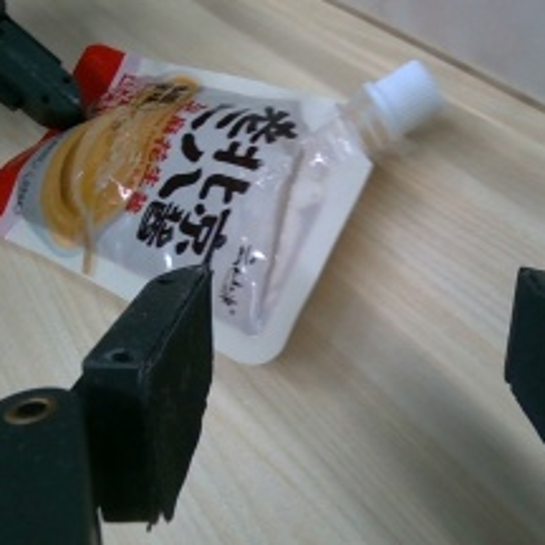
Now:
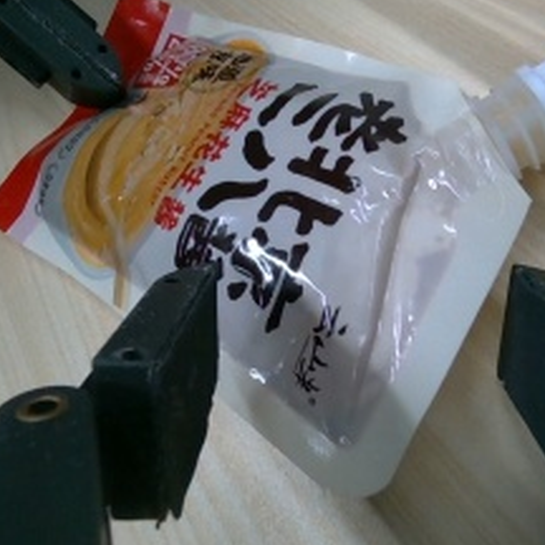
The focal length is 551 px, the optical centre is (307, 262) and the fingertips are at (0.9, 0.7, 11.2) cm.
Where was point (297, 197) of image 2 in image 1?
[222, 178]
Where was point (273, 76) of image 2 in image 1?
[203, 99]
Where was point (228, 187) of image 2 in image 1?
[177, 179]
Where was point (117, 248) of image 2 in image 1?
[87, 231]
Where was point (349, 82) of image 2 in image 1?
[259, 102]
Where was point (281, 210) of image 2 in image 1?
[213, 189]
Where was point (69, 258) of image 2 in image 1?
[44, 244]
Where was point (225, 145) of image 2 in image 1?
[168, 146]
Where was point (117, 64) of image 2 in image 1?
[78, 93]
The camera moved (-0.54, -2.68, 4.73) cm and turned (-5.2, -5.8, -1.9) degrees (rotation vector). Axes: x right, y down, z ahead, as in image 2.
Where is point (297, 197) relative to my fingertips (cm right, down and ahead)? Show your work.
Match in image 1: (222, 178)
Lens distortion: small
Corrected for the turn = (222, 178) rotated by (5.2, 5.8, 1.9) degrees = (281, 125)
Shift in y = 125 - 197 = -72 px
Pixels from centre = 125 - 262 = -137 px
Depth = (focal length · move down - pixels from centre · move ahead) / shift = (551 · (-2.68) - (-137) · 4.73) / (-72) = (-1476.68 - (-648.01)) / (-72) = -828.67 / (-72) = 11.5 cm
Right of the camera = (x - centre x) · depth / focal length = (297 - 307) · 11.5 / 551 = -0.2 cm
Down from the camera = (y - centre y) · depth / focal length = (197 - 262) · 11.5 / 551 = -1.4 cm
Offset = (right, down, depth) - fingertips = (-0.2, -1.4, 11.5) - (0.9, 0.7, 11.2) = (-1.1, -2.1, 0.3) cm
Is that point where the fingertips would close? no
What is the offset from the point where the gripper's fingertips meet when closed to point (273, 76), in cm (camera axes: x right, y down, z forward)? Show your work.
Match in image 1: (203, 99)
Lens distortion: small
Corrected for the turn = (203, 99) rotated by (5.2, 5.8, 1.9) degrees = (264, 43)
Shift in y = 43 - 76 = -33 px
Pixels from centre = 43 - 262 = -219 px
Depth = (focal length · move down - pixels from centre · move ahead) / shift = (551 · (-2.68) - (-219) · 4.73) / (-33) = (-1476.68 - (-1035.87)) / (-33) = -440.81 / (-33) = 13.4 cm
Right of the camera = (x - centre x) · depth / focal length = (273 - 307) · 13.4 / 551 = -0.8 cm
Down from the camera = (y - centre y) · depth / focal length = (76 - 262) · 13.4 / 551 = -4.5 cm
Offset = (right, down, depth) - fingertips = (-0.8, -4.5, 13.4) - (0.9, 0.7, 11.2) = (-1.7, -5.2, 2.2) cm
Is that point where the fingertips would close? no
